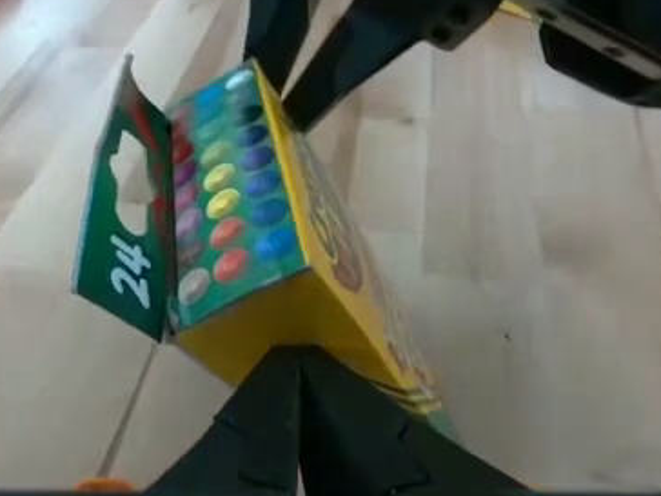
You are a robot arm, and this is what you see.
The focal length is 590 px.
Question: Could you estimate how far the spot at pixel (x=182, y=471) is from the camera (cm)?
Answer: 6.0

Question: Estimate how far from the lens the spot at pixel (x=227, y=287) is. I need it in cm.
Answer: 9.7

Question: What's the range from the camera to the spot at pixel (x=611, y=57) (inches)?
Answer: 6.7

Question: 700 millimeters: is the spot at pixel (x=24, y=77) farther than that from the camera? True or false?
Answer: False.

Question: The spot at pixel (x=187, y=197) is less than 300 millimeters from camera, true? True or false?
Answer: True.

